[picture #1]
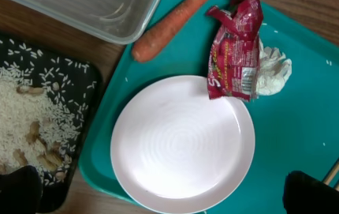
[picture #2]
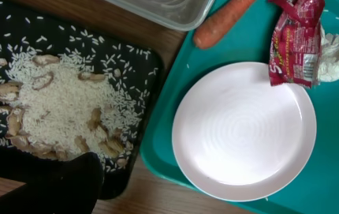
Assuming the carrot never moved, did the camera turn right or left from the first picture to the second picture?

left

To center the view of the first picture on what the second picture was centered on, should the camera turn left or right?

left

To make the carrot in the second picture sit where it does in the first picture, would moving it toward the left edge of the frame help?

yes

